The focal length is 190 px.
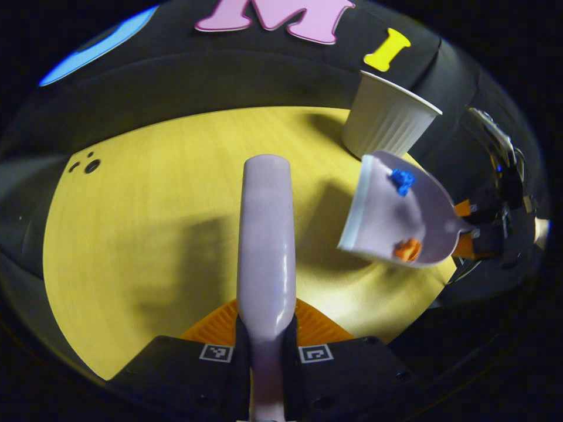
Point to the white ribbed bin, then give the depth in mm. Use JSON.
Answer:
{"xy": [387, 120], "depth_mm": 266}

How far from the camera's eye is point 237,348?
0.219 feet

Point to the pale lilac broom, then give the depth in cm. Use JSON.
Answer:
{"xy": [266, 234], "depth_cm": 11.5}

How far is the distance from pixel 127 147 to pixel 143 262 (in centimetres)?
29.0

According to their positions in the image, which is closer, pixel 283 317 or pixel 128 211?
pixel 283 317

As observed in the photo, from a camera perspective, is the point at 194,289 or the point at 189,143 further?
the point at 189,143

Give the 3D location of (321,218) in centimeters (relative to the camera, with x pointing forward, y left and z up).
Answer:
(26.9, -5.8, -1.3)

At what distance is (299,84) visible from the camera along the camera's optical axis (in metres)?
0.383

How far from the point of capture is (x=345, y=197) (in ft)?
0.995

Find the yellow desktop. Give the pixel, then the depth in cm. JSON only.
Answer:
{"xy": [153, 223], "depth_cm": 21.0}

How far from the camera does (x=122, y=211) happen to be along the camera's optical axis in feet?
0.675

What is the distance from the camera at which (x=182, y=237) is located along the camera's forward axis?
8.25 inches

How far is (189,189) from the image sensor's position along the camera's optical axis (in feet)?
0.822

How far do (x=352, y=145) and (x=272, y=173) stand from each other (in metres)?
0.312

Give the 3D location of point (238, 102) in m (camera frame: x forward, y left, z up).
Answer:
(0.389, 0.099, 0.311)

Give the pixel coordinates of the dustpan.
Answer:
(387,217)

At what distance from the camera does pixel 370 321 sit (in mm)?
196

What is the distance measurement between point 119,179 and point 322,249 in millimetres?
356

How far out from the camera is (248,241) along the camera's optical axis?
0.112 meters

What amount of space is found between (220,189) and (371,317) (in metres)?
0.303
